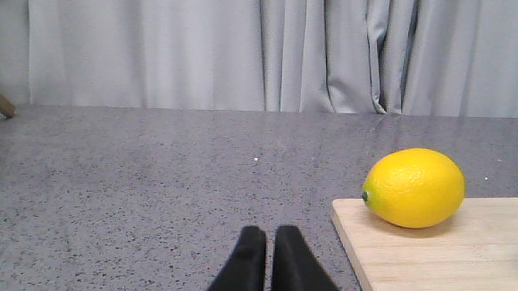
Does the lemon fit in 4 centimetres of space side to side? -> no
